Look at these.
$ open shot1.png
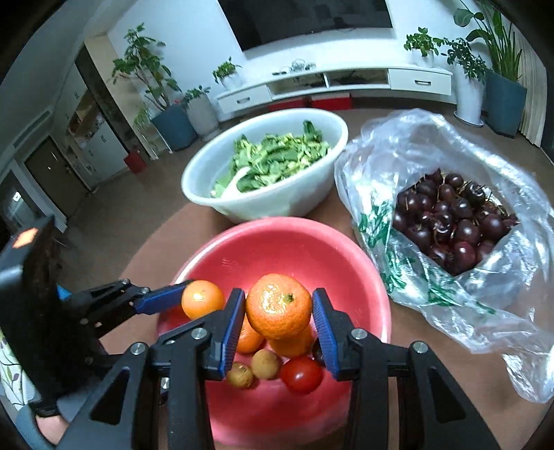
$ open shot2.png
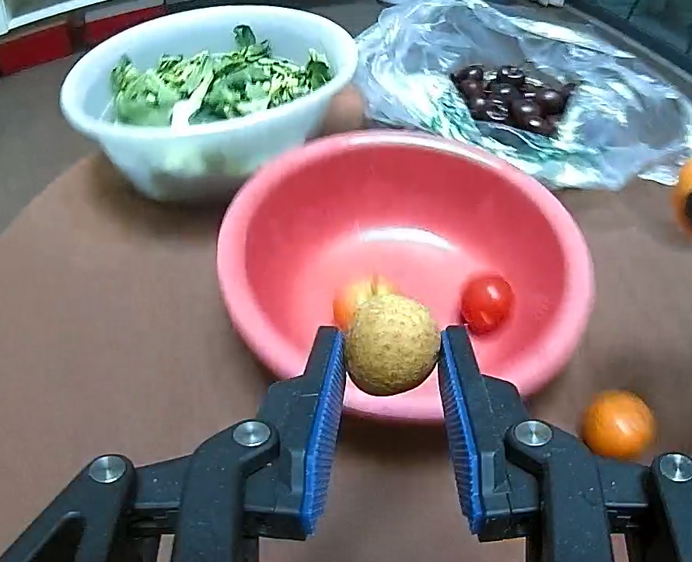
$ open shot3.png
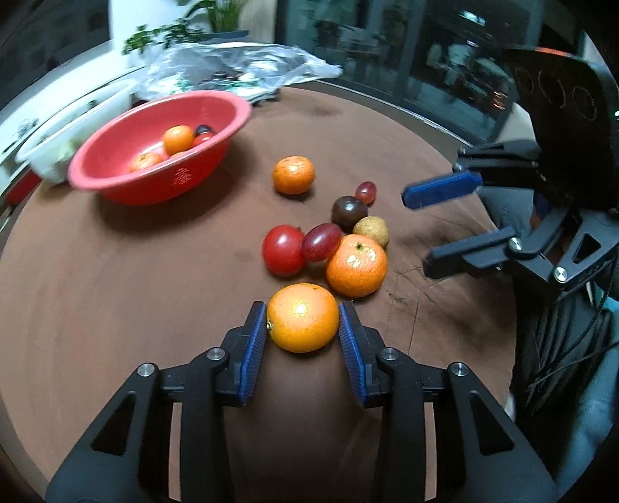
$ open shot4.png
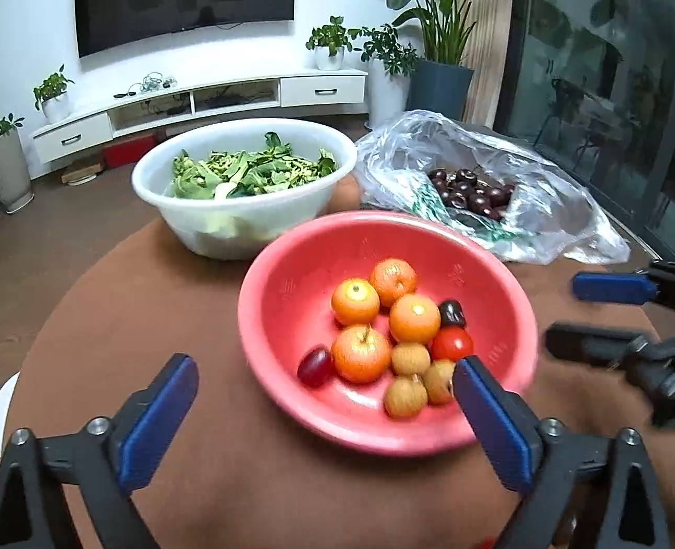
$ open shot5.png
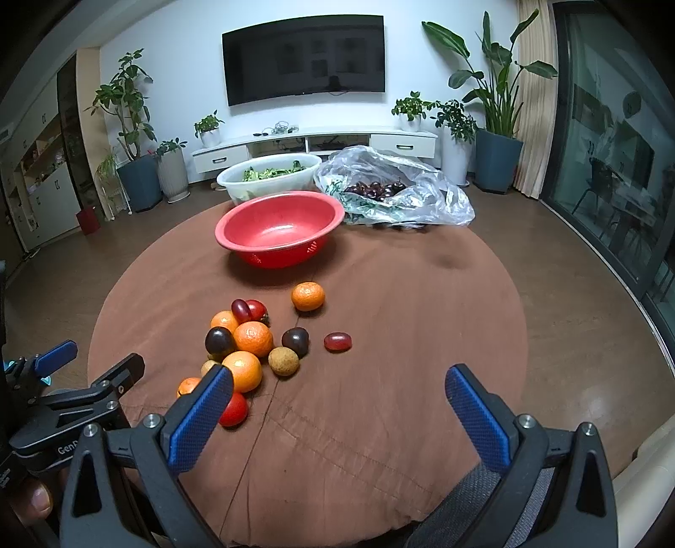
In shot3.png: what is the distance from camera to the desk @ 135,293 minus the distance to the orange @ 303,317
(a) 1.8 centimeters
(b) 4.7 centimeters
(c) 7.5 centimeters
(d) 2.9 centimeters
(d)
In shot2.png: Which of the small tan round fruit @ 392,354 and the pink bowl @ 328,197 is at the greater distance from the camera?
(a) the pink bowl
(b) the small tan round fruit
(a)
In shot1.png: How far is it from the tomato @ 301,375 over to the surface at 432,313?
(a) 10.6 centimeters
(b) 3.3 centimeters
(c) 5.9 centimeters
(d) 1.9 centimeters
(a)
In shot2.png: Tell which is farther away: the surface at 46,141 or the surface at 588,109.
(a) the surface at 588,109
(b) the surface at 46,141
(b)
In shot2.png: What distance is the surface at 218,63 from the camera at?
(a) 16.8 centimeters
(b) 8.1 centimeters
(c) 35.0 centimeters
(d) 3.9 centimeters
(c)
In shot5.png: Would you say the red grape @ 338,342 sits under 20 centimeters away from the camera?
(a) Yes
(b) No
(b)
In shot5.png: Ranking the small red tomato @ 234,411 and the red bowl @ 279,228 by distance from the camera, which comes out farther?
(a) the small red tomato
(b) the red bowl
(b)
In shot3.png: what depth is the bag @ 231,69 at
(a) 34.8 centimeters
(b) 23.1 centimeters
(a)
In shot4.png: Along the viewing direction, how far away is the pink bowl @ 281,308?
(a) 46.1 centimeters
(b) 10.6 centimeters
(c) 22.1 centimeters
(c)
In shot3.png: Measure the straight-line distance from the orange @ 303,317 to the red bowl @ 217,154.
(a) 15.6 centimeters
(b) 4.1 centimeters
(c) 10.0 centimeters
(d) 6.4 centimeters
(a)
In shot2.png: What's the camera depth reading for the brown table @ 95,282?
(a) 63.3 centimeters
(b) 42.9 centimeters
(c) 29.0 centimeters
(c)
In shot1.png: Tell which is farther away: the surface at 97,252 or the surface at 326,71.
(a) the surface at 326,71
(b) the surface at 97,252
(b)
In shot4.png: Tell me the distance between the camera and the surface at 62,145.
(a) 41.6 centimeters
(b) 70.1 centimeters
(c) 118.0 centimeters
(c)
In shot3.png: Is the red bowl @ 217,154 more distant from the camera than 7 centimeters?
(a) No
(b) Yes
(b)
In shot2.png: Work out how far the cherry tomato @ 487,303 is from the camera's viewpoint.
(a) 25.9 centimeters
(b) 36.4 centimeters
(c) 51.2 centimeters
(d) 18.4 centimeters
(a)
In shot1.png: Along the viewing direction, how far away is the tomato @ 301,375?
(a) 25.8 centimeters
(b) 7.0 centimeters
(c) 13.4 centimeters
(c)
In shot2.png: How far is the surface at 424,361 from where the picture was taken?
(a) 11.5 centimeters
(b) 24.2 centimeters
(a)
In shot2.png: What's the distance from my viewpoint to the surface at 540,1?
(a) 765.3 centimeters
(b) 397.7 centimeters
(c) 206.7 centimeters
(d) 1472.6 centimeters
(c)
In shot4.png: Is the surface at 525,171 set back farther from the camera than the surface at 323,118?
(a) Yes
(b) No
(b)
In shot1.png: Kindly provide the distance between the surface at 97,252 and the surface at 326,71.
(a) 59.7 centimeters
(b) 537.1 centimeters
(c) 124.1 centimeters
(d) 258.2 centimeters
(d)
